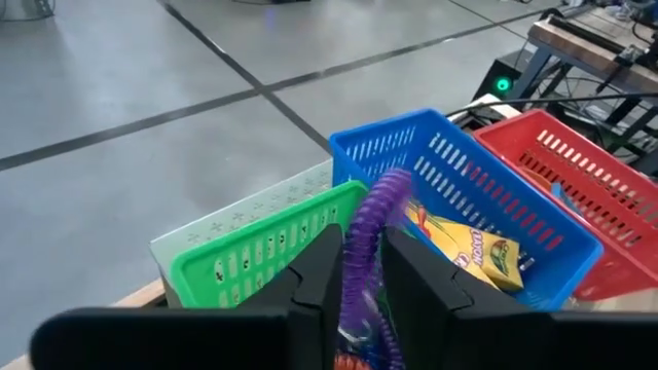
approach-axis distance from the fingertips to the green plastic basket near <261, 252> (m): 0.049
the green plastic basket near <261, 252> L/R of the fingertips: left
